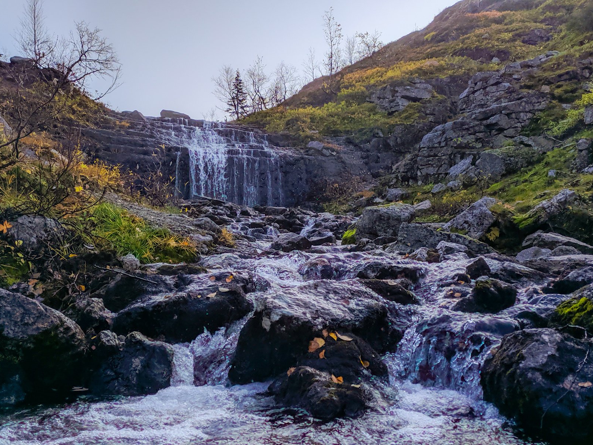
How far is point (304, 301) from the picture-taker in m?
3.87

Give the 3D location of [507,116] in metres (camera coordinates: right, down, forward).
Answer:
(7.90, -3.96, 13.65)

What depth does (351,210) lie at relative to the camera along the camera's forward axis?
15.7 m

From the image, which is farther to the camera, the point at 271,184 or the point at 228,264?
the point at 271,184

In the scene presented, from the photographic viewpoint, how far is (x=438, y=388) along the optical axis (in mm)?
3309

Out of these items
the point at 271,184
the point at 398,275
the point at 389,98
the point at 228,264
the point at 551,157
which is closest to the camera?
the point at 398,275

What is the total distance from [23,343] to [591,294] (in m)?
4.78

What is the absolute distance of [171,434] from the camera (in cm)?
257

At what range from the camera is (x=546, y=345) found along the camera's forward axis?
8.93ft

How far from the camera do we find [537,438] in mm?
2439

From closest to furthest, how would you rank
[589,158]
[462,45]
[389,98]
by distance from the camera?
[589,158]
[389,98]
[462,45]

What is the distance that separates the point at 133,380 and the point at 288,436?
62.6 inches

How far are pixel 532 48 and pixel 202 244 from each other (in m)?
27.6

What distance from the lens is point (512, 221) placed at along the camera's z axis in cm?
747

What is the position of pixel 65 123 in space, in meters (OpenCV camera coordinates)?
(-10.56, -4.52, 15.99)

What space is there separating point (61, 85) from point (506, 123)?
14129mm

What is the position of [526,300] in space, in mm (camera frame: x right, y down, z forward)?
(2665, 905, 4225)

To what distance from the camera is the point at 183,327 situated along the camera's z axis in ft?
12.9

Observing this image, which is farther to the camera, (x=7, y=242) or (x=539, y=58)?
(x=539, y=58)

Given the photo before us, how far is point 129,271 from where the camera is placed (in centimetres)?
485

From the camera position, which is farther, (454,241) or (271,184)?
(271,184)

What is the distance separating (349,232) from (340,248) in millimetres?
1498

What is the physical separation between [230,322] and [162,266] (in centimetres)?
187
